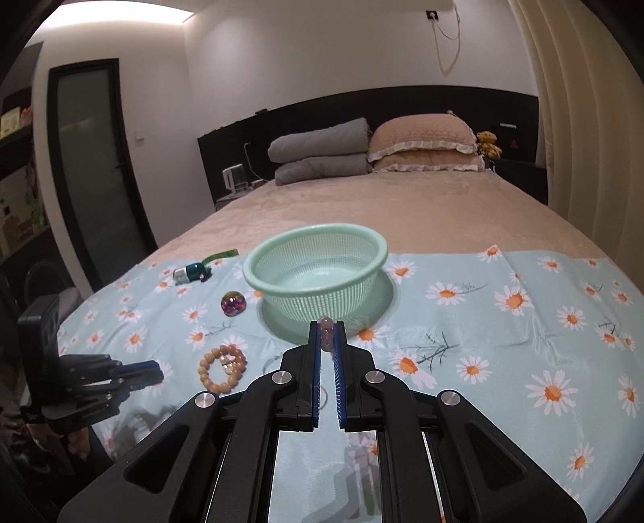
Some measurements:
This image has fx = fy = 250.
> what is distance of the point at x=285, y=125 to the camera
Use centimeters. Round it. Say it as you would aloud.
One hundred seventy-three centimetres.
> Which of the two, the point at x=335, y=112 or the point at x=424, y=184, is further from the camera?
The point at x=335, y=112.
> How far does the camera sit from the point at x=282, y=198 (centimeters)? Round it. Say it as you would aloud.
One hundred seven centimetres.
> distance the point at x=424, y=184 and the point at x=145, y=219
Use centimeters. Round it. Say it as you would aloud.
One hundred ninety-seven centimetres.
